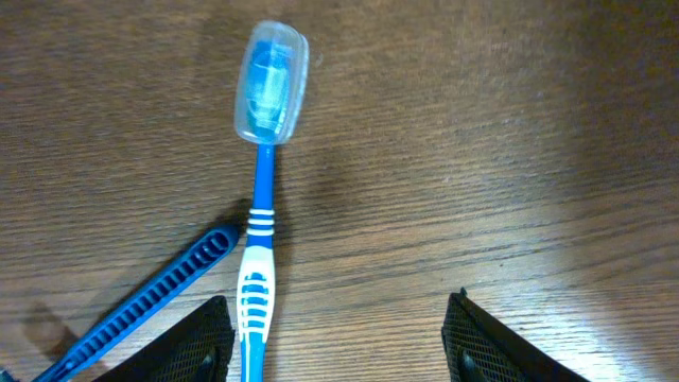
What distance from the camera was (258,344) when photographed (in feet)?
0.415

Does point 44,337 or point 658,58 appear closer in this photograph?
point 658,58

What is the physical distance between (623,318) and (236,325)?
0.150 metres

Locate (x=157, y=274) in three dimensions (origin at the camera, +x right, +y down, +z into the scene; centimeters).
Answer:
(-7.2, 3.3, 13.5)

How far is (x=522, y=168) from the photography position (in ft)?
0.404

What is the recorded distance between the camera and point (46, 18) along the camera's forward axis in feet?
0.407

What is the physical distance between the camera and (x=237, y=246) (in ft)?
0.435

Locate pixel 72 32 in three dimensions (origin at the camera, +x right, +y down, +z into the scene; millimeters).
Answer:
(-97, -58, 124)

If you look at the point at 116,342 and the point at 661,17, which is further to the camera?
the point at 116,342

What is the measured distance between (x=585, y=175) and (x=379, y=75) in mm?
82

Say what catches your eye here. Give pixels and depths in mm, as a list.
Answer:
- toothbrush [258,264]: 120 mm

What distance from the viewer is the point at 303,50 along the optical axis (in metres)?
0.107

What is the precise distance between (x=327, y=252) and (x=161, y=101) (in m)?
0.083

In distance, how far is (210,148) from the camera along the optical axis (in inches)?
5.01

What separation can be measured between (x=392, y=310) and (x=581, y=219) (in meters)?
0.078

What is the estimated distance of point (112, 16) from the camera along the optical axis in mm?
122

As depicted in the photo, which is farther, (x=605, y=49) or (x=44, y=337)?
(x=44, y=337)

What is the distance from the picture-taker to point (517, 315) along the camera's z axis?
0.132 m
